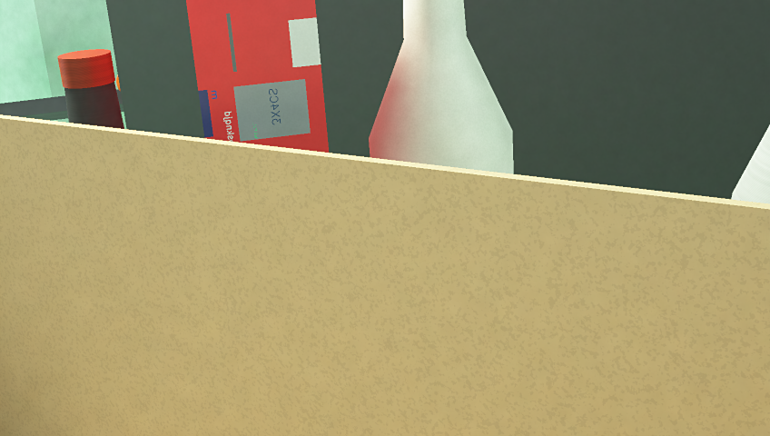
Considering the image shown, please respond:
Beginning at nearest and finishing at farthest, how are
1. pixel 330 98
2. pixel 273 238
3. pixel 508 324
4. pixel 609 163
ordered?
pixel 508 324 → pixel 273 238 → pixel 609 163 → pixel 330 98

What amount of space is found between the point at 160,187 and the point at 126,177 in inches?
0.81

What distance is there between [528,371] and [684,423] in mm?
56

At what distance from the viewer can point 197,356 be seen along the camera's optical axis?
45.3 cm

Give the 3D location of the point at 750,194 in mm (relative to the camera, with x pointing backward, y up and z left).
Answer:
(-381, 9, -141)

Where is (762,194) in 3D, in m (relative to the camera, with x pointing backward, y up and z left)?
(-0.374, 0.009, -0.143)

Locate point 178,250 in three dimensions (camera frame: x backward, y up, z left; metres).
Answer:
(-0.436, -0.014, 0.091)

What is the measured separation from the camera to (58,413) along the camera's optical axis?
1.749ft

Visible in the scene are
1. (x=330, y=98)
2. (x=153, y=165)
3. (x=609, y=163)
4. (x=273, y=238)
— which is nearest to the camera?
(x=273, y=238)

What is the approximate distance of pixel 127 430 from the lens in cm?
50.2

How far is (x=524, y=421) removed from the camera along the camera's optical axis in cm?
36.1

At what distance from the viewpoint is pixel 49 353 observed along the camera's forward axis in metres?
0.519

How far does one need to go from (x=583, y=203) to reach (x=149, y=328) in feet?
0.771

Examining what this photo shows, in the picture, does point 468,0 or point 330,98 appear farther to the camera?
point 330,98

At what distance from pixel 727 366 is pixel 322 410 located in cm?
17.6

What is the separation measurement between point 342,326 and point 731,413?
6.00 inches

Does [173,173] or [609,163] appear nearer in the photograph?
[173,173]

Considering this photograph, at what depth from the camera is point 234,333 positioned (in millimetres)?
433

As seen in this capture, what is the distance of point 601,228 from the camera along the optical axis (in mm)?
319

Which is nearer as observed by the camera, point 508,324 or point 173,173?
point 508,324

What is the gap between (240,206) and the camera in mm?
406

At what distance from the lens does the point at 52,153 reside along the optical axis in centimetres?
46.3

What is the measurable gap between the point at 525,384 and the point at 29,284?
281mm
